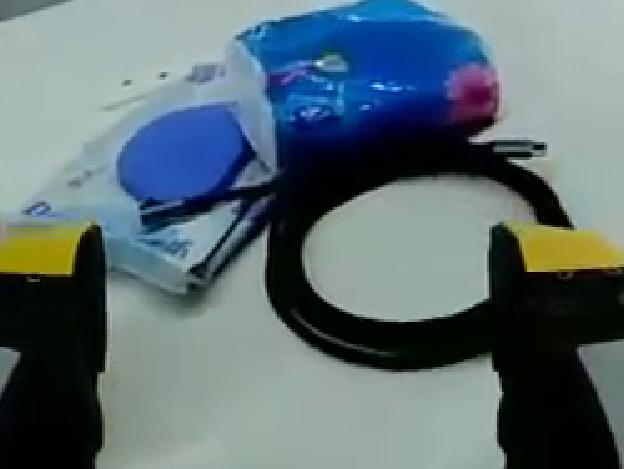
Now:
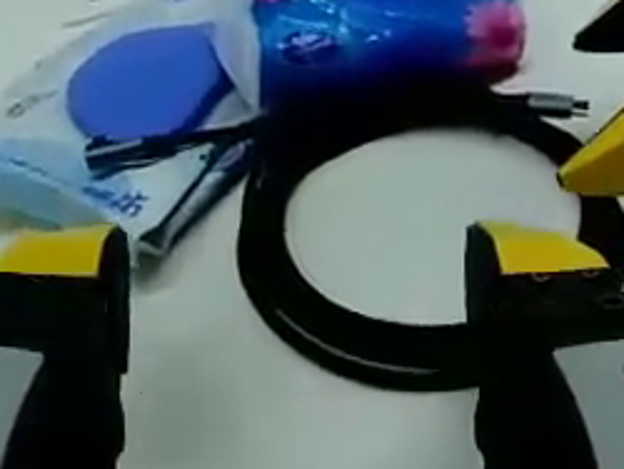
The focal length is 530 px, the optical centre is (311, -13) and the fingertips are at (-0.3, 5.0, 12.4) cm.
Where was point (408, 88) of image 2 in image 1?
[396, 146]
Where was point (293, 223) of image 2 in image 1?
[310, 255]
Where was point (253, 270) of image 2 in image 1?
[279, 293]
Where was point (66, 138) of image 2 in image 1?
[121, 202]
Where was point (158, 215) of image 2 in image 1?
[201, 255]
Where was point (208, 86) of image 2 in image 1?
[235, 154]
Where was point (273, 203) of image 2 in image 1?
[293, 241]
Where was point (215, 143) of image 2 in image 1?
[244, 198]
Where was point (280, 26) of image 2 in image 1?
[290, 102]
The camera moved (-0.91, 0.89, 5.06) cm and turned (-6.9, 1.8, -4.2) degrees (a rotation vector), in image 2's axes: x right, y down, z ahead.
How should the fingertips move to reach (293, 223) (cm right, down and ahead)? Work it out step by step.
In image 1: (310, 255)
Lens distortion: too large to triangulate
Depth ≈ 16.8 cm
Right of the camera ≈ -0.6 cm
Down from the camera ≈ 8.1 cm
From the fingertips = (right, down, depth) - fingertips = (-0.6, 8.1, 16.8) - (-0.3, 5.0, 12.4) = (-0.3, 3.1, 4.4) cm
Between the fingers? no
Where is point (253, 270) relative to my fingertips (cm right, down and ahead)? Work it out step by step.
In image 1: (279, 293)
Lens distortion: too large to triangulate
Depth ≈ 14.0 cm
Right of the camera ≈ -1.7 cm
Down from the camera ≈ 8.4 cm
From the fingertips = (right, down, depth) - fingertips = (-1.7, 8.4, 14.0) - (-0.3, 5.0, 12.4) = (-1.4, 3.4, 1.6) cm
Between the fingers? no
